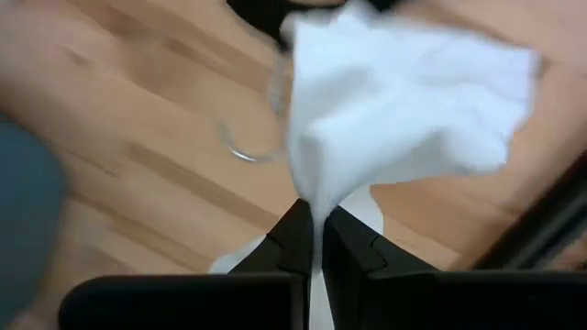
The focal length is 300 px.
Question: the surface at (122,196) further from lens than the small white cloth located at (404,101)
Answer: Yes.

